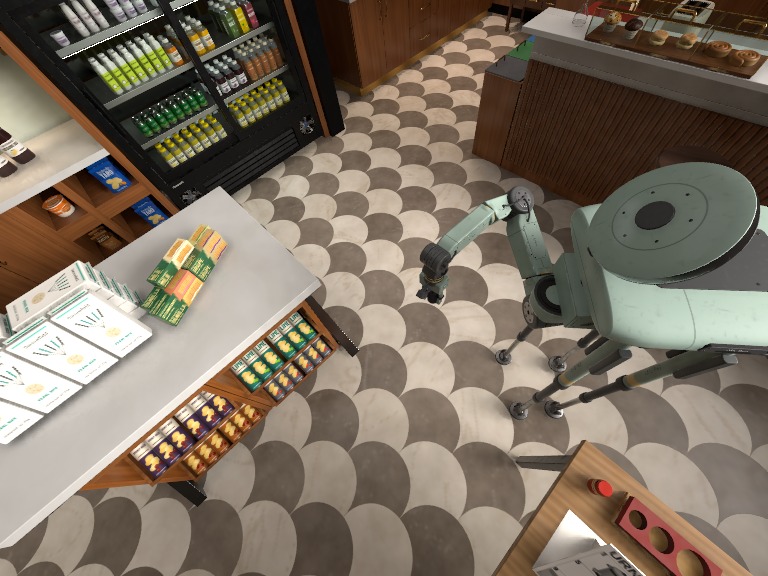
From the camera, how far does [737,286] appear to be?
0.623 meters

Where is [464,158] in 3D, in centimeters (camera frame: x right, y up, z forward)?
(76.3, 122.8, 284.2)

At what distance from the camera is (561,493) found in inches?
35.45

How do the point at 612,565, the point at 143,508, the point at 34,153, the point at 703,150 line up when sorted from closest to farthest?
the point at 612,565, the point at 703,150, the point at 143,508, the point at 34,153

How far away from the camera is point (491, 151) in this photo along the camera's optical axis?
8.820 ft

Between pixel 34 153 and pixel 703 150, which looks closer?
pixel 703 150

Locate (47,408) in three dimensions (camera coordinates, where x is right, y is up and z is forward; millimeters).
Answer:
(-1266, -454, 1128)

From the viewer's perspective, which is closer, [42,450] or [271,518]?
[42,450]

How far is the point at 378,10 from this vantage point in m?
3.045

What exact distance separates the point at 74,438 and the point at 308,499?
42.83 inches

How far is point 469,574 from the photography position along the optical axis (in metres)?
1.422

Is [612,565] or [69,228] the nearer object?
[612,565]

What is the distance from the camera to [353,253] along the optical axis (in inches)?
95.91

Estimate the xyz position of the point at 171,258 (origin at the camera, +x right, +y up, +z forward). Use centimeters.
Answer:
(-89.5, 12.4, 126.1)

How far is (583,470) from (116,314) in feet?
5.633

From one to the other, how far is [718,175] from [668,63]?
4.712ft

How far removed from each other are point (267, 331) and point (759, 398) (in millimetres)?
2624

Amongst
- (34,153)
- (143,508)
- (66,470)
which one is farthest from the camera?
(34,153)

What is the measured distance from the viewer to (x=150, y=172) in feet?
7.636

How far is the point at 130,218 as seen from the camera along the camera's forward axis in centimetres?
270.7

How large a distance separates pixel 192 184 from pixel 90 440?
2.174 metres

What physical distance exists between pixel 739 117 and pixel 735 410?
152.4 cm

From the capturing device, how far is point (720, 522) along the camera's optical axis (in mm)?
1412
